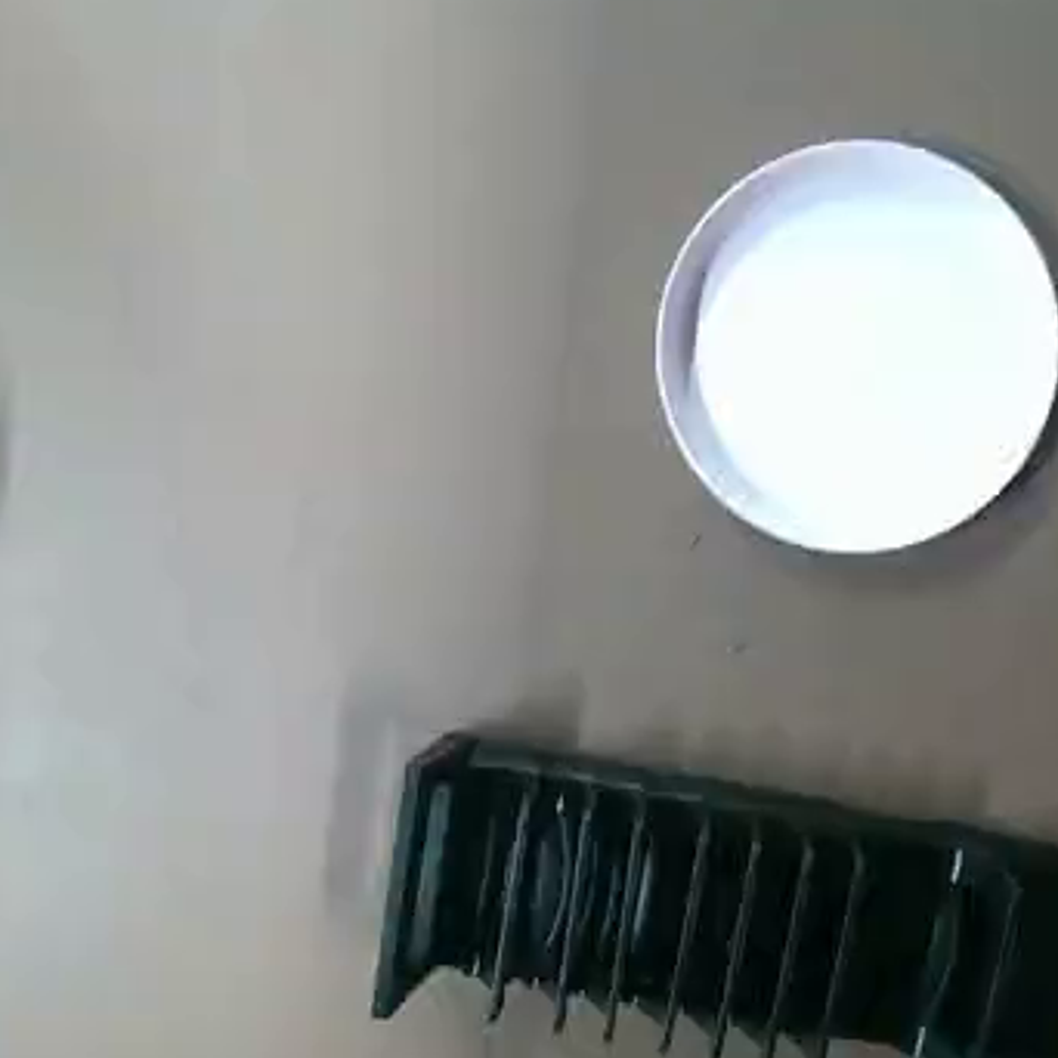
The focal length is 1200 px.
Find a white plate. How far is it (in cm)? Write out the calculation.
Location: (858, 335)
Opposite edges: (858, 140), (858, 552)
Size in pixels = 552 - 140 = 412 px
Real size ≈ 18.9 cm
Depth = focal length × real size / size in pixels = 1200 × 18.9 / 412 = 55.0 cm
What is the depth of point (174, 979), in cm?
62.5
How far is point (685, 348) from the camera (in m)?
0.570
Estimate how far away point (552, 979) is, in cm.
57.9
